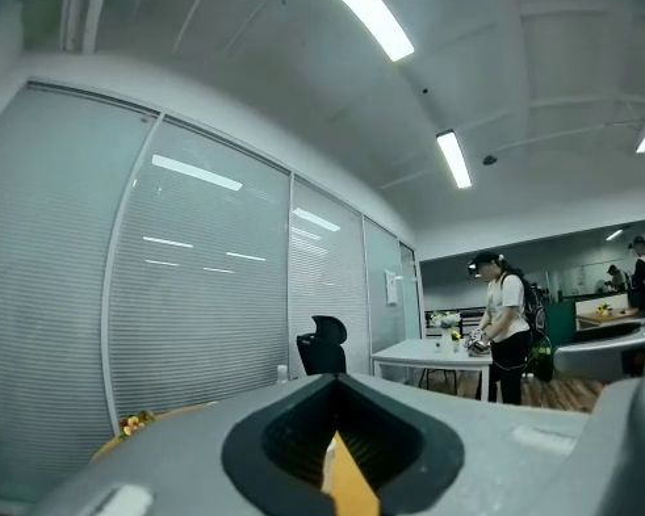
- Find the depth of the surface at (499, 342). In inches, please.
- 42.6 inches
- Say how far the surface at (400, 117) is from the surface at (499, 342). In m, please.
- 2.657 metres
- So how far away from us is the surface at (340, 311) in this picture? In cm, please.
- 174.3 centimetres
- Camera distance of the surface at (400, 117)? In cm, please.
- 216.9 centimetres
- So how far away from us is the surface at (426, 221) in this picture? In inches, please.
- 143.3 inches
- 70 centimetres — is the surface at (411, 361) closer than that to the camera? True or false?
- false
